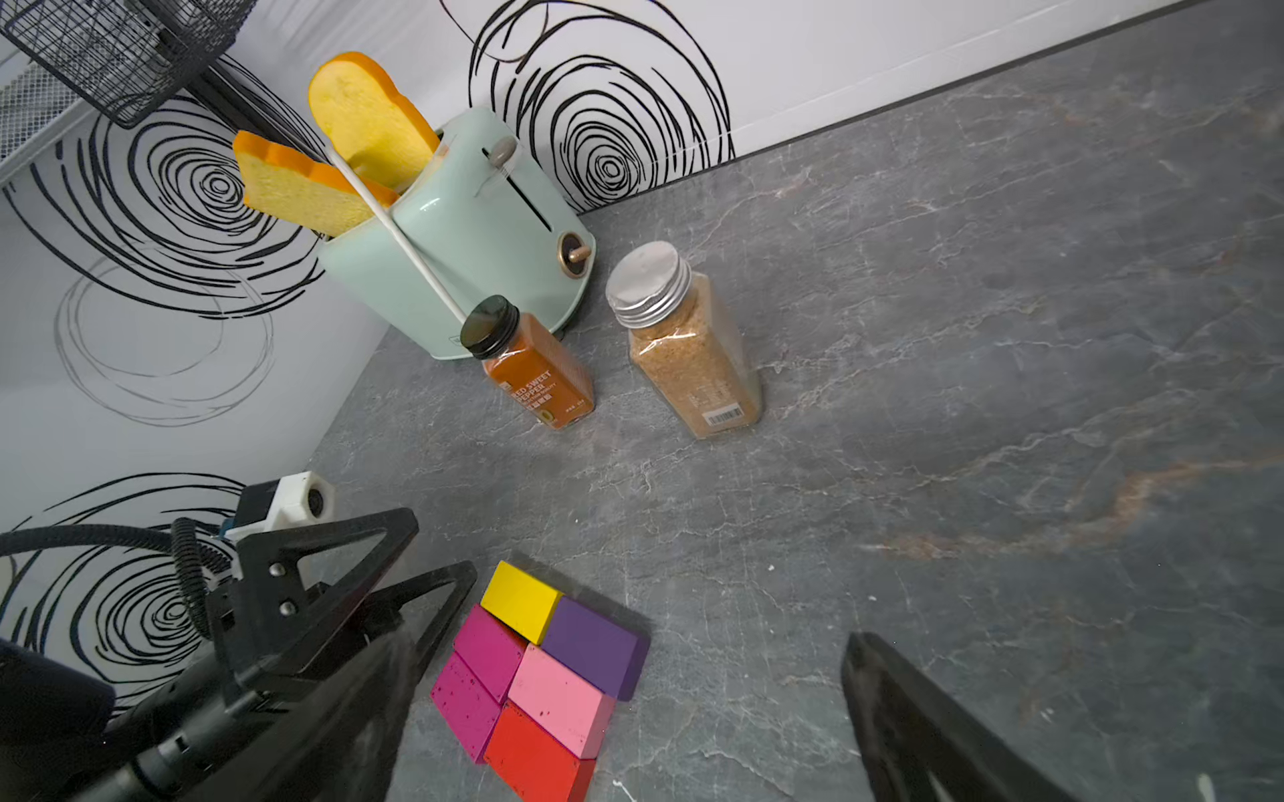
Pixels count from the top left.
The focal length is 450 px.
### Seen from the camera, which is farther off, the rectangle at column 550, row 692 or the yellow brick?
The yellow brick.

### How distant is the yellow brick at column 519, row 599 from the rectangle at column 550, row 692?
6 centimetres.

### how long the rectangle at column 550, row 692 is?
6 centimetres.

